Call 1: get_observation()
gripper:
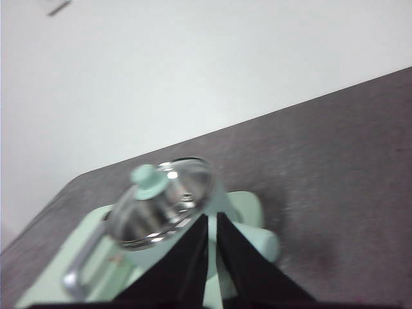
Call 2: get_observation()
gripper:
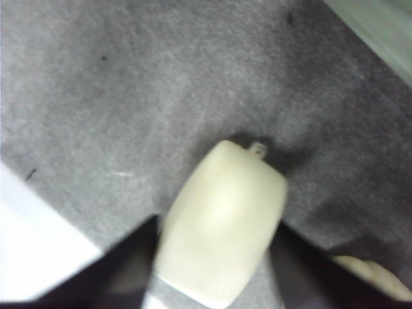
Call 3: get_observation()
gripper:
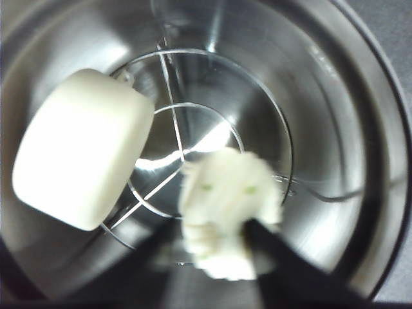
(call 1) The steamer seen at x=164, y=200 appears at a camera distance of 39.9 cm.
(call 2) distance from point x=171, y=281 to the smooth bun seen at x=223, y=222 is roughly 2.9 cm
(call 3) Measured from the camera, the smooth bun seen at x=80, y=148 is 9.9 cm away.
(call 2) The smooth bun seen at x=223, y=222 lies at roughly 9.4 cm from the camera.
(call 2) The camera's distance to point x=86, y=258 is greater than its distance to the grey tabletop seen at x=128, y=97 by 2.3 cm.
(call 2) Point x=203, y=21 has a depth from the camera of 11.6 cm.
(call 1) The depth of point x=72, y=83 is 88.2 cm.
